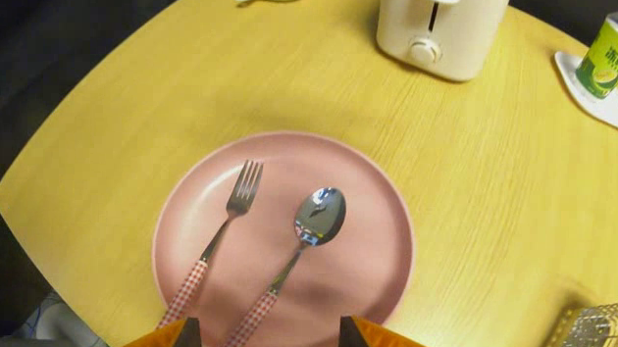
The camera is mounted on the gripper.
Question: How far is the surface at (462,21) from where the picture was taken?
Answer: 0.245 meters

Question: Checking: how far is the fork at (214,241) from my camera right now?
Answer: 0.248 meters

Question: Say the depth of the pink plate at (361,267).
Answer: 0.237 meters

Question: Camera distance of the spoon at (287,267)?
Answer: 0.238 meters

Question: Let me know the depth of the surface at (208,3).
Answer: 0.474 meters

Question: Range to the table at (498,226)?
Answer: 0.246 meters

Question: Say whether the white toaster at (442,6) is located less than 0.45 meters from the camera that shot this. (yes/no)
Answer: Yes

